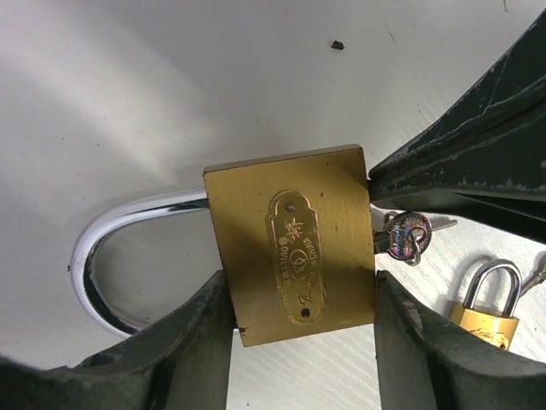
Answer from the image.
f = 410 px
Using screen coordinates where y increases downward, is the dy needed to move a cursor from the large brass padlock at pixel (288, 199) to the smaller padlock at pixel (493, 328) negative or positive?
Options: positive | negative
positive
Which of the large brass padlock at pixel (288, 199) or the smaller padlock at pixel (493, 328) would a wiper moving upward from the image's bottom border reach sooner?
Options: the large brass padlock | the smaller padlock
the smaller padlock
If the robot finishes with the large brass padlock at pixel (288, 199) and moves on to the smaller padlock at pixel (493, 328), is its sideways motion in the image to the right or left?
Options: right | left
right
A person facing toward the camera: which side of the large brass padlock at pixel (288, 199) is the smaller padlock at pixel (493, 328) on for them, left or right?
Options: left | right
left
